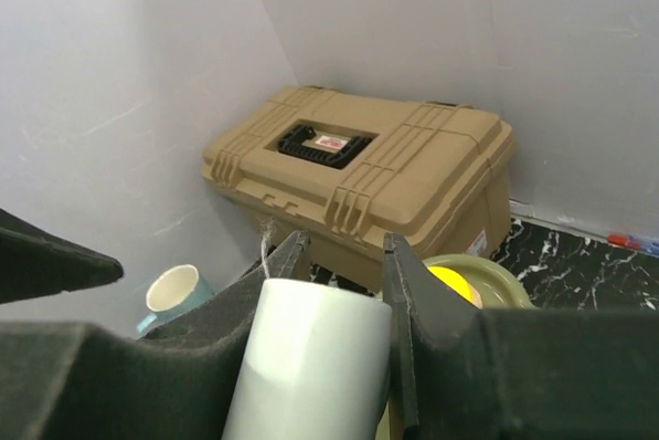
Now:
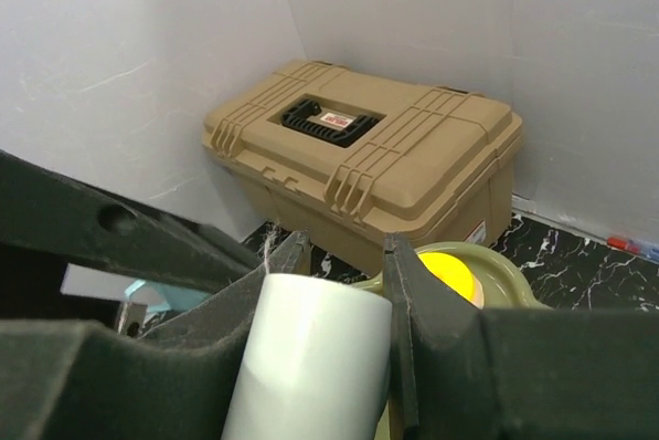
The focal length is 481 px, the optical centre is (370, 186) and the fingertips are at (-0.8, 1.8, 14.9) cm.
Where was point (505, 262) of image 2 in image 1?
[502, 272]
